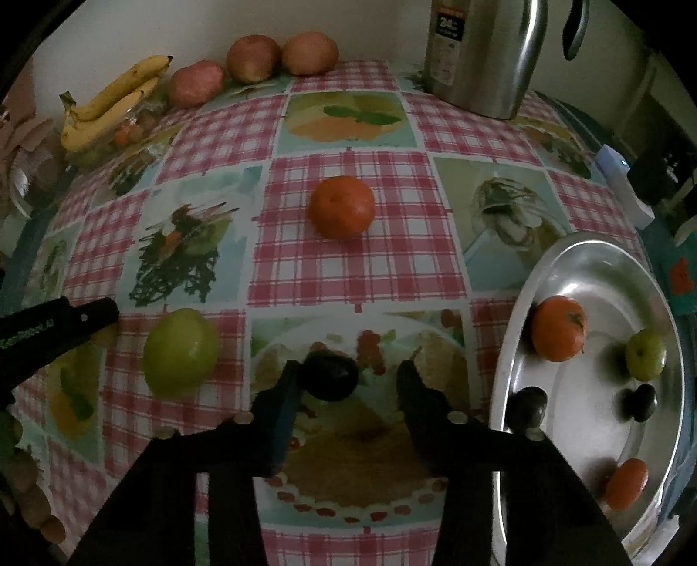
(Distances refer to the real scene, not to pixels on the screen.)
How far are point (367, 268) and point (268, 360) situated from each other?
0.239ft

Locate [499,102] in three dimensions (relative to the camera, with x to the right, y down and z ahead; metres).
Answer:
(0.163, -0.210, 0.192)

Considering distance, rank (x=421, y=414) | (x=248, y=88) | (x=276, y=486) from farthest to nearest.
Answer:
1. (x=248, y=88)
2. (x=276, y=486)
3. (x=421, y=414)

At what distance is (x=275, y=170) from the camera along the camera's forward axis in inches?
7.05

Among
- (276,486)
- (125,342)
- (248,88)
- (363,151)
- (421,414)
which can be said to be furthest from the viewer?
(248,88)

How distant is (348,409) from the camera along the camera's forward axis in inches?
4.79

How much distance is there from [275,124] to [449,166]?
0.158 m

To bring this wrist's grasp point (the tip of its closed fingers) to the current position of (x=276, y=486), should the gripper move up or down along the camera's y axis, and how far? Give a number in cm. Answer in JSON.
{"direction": "down", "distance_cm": 5.8}

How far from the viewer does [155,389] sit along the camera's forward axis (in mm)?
102

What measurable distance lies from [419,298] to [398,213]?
0.057 metres

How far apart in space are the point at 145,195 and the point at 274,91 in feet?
0.612

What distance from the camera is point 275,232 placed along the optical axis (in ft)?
0.520

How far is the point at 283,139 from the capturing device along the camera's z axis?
192 mm

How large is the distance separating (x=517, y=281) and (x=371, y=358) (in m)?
0.102

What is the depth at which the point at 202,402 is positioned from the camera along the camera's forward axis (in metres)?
0.123

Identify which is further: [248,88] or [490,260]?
[248,88]

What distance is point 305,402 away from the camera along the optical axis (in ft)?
0.405

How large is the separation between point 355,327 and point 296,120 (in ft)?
0.646

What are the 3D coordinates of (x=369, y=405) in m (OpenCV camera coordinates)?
(0.011, 0.052, 0.122)

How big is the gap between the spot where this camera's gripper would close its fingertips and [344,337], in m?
0.018

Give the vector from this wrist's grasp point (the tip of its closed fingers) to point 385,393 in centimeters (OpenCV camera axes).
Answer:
(1.8, 0.9, -0.6)

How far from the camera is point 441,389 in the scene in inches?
4.82

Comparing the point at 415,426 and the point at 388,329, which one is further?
the point at 388,329

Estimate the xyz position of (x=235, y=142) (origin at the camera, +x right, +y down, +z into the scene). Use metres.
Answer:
(-0.102, -0.142, 0.196)

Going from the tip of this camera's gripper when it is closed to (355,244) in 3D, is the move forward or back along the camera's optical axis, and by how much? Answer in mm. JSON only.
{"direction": "forward", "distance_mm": 24}

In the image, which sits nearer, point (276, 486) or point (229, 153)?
point (276, 486)

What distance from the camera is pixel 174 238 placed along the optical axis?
163 millimetres
